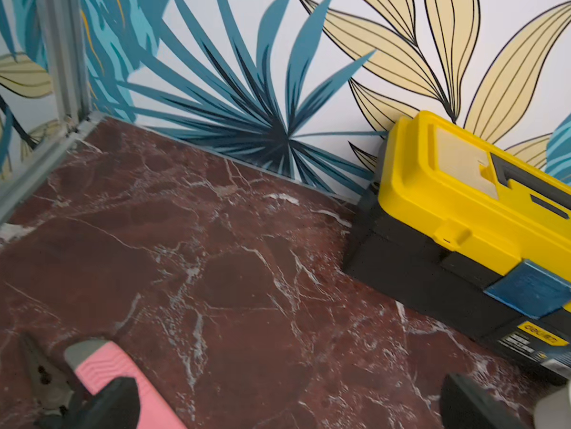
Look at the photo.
Is the white storage box @ [561, 411] less or more of a hazard to an arm working on the left side of the view than to one on the right? -> less
Which way should I slide the crop box to centre the white storage box @ [561, 411], right or left? -> right
